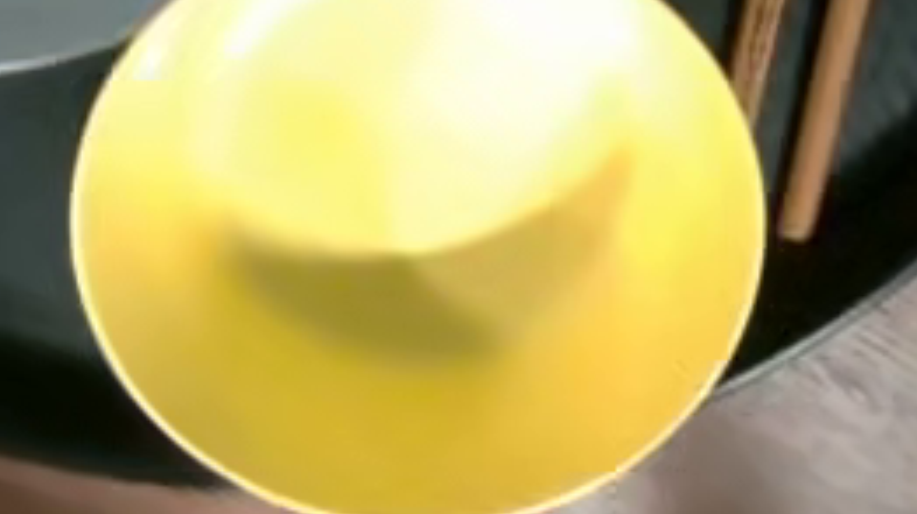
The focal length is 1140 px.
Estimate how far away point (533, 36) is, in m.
0.225
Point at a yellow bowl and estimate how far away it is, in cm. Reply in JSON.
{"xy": [421, 218], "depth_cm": 24.5}
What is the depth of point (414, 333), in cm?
25.6
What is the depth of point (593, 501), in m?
0.299
